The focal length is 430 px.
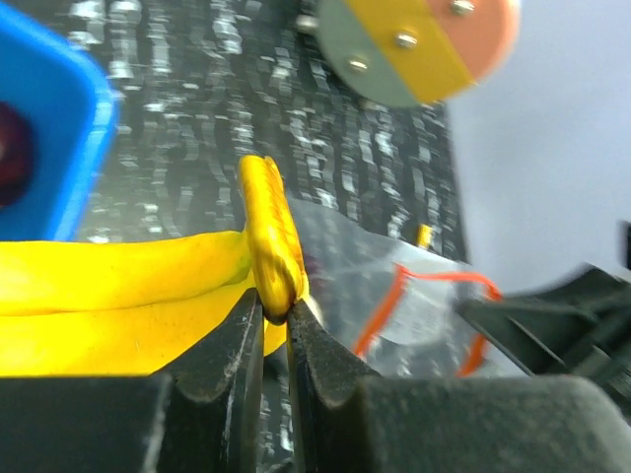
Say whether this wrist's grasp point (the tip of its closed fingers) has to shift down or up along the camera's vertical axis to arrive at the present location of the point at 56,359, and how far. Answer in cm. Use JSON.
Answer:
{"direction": "down", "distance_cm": 2.5}

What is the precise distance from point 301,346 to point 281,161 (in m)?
0.48

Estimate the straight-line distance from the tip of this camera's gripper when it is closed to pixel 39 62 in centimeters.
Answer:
23.9

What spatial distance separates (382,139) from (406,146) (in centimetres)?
7.3

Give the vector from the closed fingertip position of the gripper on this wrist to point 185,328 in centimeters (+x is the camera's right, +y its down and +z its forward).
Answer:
(-3.7, 1.6, 1.5)

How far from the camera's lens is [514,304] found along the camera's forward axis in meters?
0.34

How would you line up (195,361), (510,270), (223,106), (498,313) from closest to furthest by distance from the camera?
(195,361), (498,313), (223,106), (510,270)

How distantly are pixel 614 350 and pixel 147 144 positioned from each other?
0.44 meters

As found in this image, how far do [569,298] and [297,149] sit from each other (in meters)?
0.36

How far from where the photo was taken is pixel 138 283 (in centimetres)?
17.2

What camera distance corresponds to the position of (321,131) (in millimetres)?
620

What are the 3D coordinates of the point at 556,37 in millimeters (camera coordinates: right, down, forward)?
(430, -357, 798)

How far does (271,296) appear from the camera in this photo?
0.420 feet

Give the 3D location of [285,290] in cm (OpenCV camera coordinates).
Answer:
(-0.9, 1.6, 12.9)

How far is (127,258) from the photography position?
178 mm

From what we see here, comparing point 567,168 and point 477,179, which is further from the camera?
point 477,179

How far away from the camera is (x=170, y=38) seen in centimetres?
46.1

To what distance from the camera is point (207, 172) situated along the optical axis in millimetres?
473

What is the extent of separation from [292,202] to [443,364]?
16.25 inches

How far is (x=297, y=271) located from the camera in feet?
0.43

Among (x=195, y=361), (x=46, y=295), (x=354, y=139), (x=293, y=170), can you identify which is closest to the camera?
(x=195, y=361)

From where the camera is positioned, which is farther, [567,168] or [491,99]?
[491,99]

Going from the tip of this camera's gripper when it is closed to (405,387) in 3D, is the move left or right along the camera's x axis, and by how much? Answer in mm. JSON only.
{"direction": "right", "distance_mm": 22}

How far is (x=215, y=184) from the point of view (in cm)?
47.8

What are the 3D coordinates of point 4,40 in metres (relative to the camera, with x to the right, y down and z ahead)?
(-0.192, -0.121, 0.246)

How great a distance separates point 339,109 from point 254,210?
1.814ft

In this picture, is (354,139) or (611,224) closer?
(354,139)
